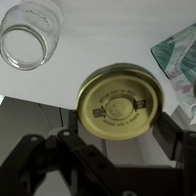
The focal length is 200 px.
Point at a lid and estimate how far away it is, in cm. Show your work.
Location: (119, 103)
Opposite edges: (77, 104), (161, 104)
Size in the image = 161 − 77 = 84 px
Actual size ≈ 6.3 cm
Distance = focal length × actual size ÷ size in the image = 200 × 6.3 ÷ 84 = 15.0 cm
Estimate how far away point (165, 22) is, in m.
0.402
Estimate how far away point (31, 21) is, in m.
0.251
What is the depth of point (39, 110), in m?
1.019
